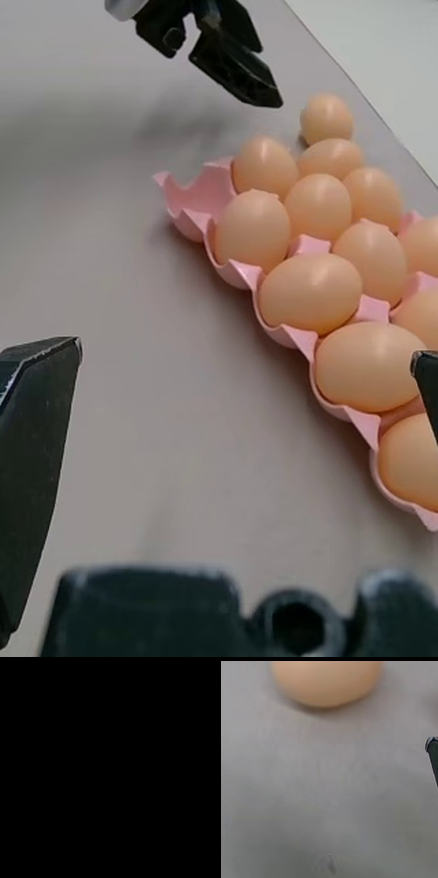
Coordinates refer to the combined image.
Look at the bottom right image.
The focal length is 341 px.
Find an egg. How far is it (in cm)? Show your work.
Position in the image: (327, 662)
Edges: (271, 662), (382, 662)
Size in pixels = 382 - 271 = 111 px
Physical size ≈ 5.2 cm
Depth = focal length · physical size / size in pixels = 341 · 5.2 / 111 = 16.0 cm
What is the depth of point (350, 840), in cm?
12.8
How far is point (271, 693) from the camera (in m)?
0.170
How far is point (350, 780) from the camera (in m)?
0.143
